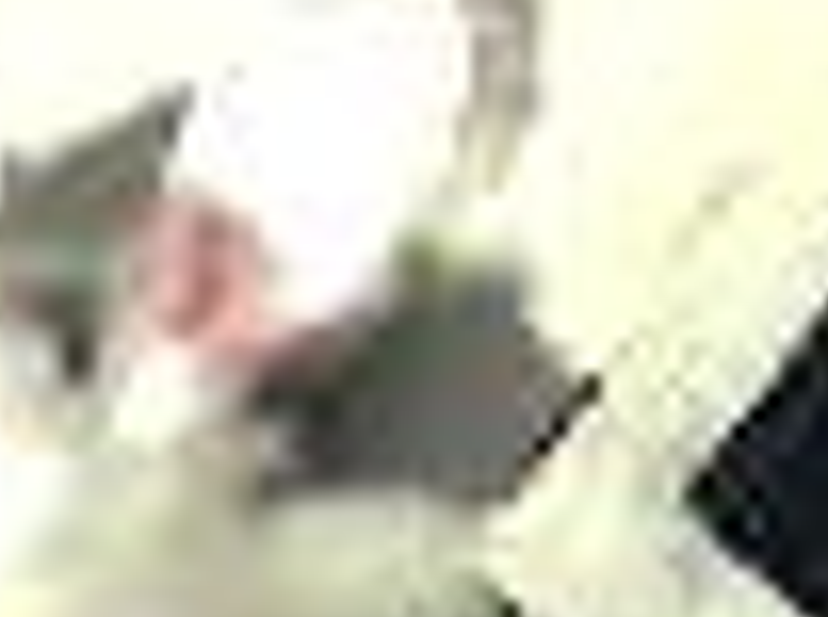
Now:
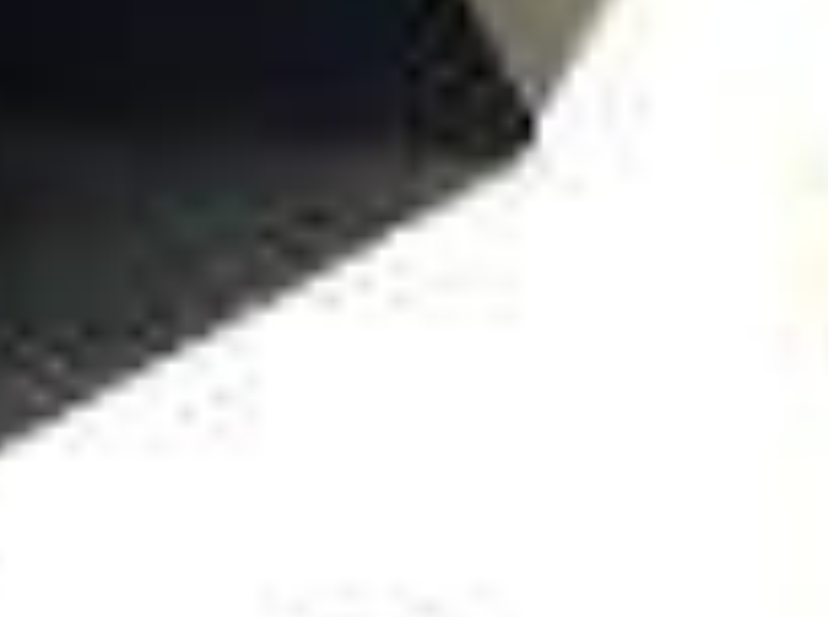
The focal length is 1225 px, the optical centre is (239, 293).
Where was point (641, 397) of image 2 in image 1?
out of view
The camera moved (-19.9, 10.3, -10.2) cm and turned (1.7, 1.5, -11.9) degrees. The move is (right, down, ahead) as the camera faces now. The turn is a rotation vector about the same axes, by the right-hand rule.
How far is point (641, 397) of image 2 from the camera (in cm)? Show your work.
In image 1: out of view, so can't triangulate
Estimated depth ≈ 34.7 cm
